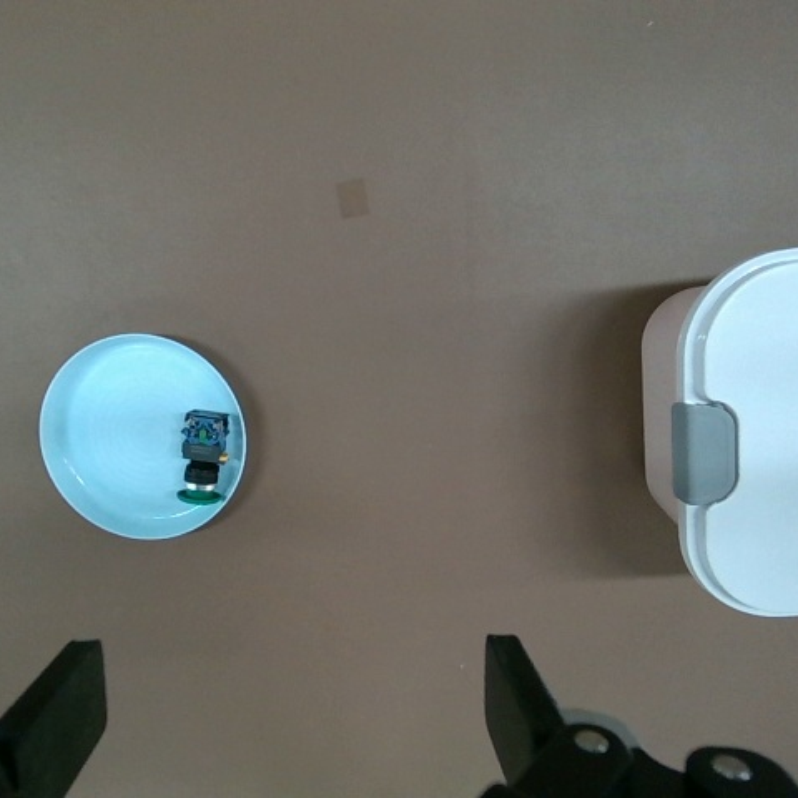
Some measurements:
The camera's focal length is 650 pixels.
What is the separation between the fingertips and the box near 783,434? 36.6 cm
Measured only along the gripper's pointing direction, how far away from the fingertips is the switch near 203,454? 38.3 cm
How much do the fingers need to go left or right to get in line with the switch near 203,454? left: 10.6 cm
